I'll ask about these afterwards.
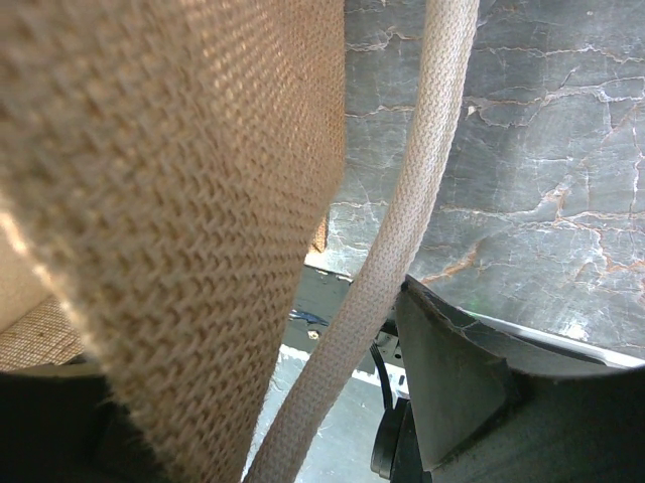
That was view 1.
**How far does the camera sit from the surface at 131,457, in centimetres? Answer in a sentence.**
The camera sees the surface at 131,457 at a depth of 6.6 cm.

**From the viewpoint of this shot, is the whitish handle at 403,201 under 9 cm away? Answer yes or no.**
No.

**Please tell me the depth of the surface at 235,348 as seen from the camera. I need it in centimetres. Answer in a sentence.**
The photo places the surface at 235,348 at a depth of 8.4 cm.

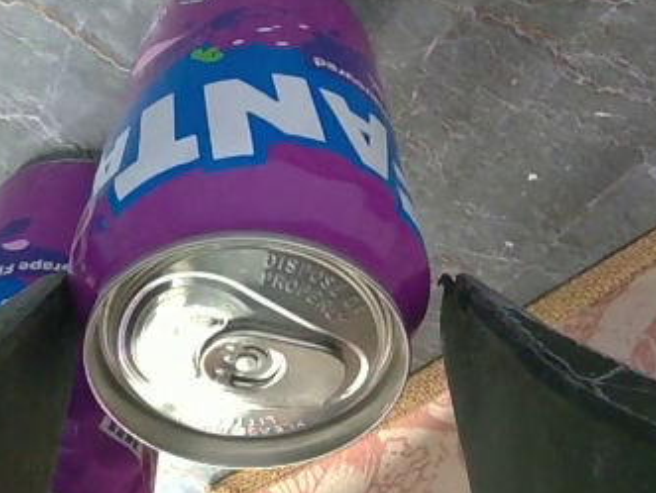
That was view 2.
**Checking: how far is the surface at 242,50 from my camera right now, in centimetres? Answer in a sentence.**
The range from the camera to the surface at 242,50 is 14.7 cm.

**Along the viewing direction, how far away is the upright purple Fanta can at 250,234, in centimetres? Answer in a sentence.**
In camera coordinates, the upright purple Fanta can at 250,234 has a depth of 11.4 cm.

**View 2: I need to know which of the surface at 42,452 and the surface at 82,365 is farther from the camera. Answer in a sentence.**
Given the surface at 42,452 and the surface at 82,365, the farther one from the lens is the surface at 82,365.

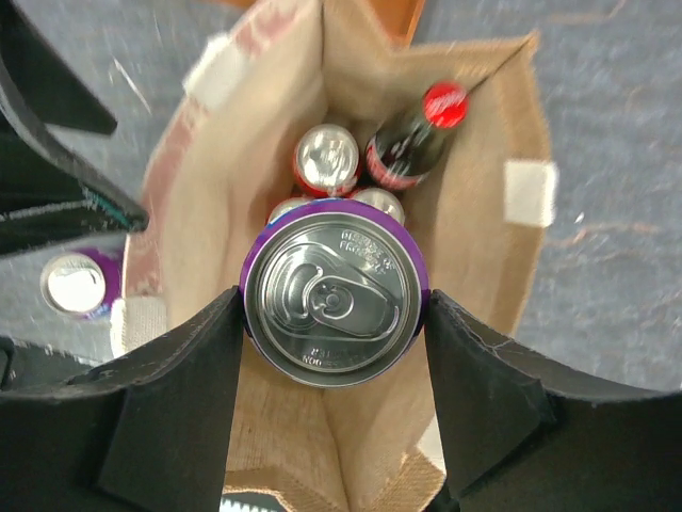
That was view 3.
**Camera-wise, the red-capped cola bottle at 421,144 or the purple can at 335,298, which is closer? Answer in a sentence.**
The nearer to the camera, of the red-capped cola bottle at 421,144 and the purple can at 335,298, is the purple can.

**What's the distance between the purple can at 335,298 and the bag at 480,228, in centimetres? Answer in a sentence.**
The estimated distance from the bag at 480,228 to the purple can at 335,298 is 18.4 cm.

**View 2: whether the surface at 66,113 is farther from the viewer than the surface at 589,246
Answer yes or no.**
No.

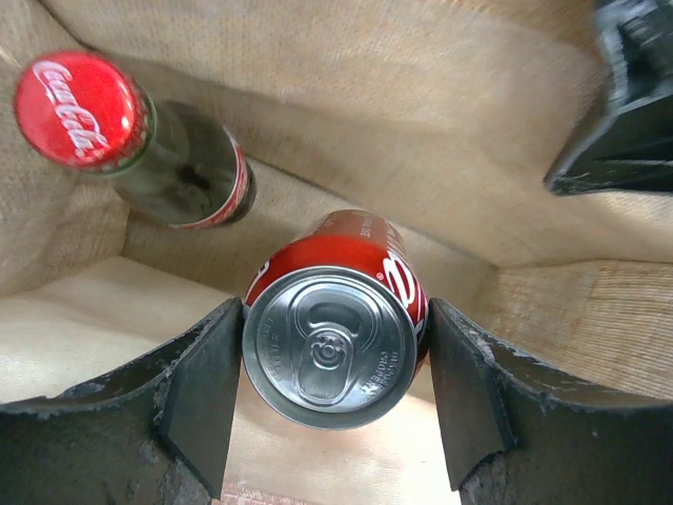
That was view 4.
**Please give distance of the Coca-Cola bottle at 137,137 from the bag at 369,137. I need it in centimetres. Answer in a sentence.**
Going straight from the Coca-Cola bottle at 137,137 to the bag at 369,137 covers 14.8 cm.

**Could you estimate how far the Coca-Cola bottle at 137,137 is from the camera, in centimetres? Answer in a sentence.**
The Coca-Cola bottle at 137,137 lies at roughly 10.0 cm from the camera.

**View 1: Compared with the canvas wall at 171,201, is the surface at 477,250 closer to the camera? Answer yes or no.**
No.

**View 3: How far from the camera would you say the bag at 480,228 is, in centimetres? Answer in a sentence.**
Looking through the camera, the bag at 480,228 is about 28.8 cm away.

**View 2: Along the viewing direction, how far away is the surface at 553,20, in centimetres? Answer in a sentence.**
The camera's distance to the surface at 553,20 comes out to 21.5 cm.

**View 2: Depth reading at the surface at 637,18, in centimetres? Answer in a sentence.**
Relative to the camera, the surface at 637,18 sits at a depth of 21.6 cm.

